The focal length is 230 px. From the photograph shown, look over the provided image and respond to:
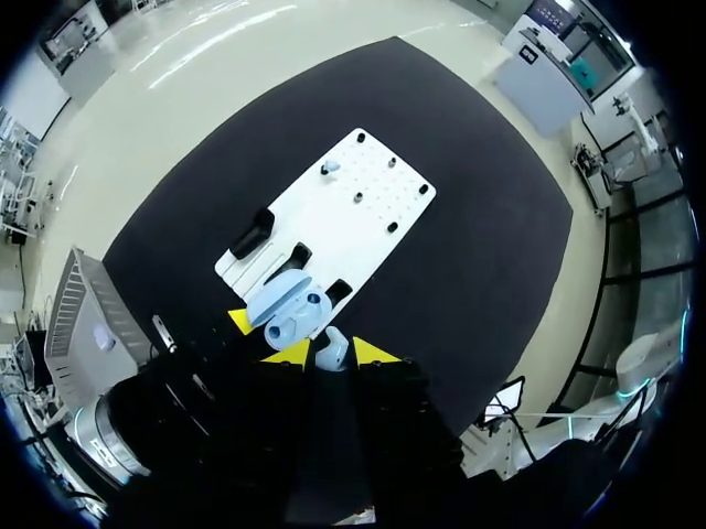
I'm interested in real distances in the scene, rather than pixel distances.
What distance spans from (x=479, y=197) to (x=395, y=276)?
8.12 inches

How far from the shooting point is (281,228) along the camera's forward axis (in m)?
0.290

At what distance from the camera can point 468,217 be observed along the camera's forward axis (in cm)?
32.3

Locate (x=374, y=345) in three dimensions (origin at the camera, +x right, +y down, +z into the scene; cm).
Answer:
(4.4, 11.2, 28.0)

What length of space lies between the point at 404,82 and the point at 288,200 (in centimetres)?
34.9

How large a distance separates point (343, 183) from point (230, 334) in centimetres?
24.0

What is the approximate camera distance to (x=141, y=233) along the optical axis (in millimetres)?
271

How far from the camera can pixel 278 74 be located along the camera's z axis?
429 millimetres

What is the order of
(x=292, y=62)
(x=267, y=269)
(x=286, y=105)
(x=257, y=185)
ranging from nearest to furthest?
(x=267, y=269) → (x=257, y=185) → (x=286, y=105) → (x=292, y=62)

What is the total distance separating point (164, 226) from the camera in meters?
0.278

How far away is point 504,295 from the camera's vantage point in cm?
30.9

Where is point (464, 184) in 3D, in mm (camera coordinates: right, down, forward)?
(206, -121, 333)

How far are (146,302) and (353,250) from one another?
31.9 cm

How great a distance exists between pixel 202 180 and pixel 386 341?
349mm

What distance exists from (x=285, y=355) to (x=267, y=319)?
0.141ft

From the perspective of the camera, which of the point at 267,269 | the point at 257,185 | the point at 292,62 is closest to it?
the point at 267,269

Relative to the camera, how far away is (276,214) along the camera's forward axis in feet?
0.959

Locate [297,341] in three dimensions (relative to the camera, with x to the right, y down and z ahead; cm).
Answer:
(-2.7, 5.3, 14.0)

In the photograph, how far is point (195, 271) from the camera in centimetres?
27.3

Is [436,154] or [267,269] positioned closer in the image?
[267,269]

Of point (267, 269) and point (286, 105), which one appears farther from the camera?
point (286, 105)

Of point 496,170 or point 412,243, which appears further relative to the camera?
point 496,170

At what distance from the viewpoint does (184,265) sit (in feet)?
0.893
